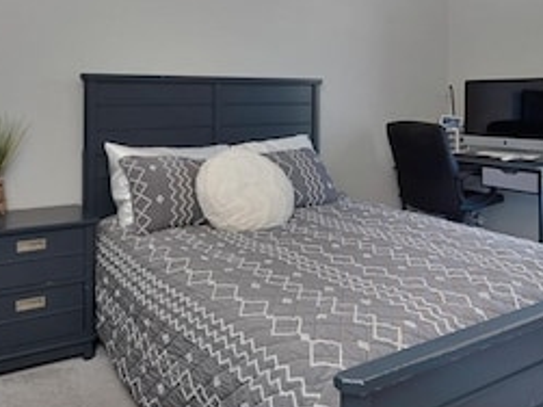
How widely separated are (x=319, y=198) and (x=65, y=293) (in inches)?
51.0

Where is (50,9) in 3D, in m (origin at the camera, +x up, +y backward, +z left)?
(0.96, -2.81, 1.08)

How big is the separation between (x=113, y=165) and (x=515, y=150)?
2701 millimetres

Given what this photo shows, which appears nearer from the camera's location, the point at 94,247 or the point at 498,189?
the point at 94,247

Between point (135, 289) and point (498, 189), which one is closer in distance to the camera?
point (135, 289)

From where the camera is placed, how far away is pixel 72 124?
9.70 ft

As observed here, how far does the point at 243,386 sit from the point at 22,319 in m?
1.35

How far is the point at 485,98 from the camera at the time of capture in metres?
4.09

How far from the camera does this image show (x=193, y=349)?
74.7 inches

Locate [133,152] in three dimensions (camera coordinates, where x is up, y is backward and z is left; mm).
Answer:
(257, -2849, 662)

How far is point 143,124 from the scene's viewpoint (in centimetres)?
309

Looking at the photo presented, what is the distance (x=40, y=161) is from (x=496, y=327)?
7.33 feet

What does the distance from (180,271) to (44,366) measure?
36.4 inches

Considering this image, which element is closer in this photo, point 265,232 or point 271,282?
point 271,282

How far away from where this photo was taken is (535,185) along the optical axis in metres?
3.42

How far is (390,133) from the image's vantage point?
12.0 ft

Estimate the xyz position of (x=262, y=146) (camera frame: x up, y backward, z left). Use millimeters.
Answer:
(325, -3208, 46)

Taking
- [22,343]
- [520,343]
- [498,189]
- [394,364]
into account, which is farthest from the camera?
[498,189]

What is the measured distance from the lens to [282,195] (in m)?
2.76

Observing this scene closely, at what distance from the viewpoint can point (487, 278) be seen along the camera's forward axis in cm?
196

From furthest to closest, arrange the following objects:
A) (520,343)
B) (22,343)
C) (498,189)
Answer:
(498,189) > (22,343) > (520,343)

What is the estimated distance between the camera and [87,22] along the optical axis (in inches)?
115

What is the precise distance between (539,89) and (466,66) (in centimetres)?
72
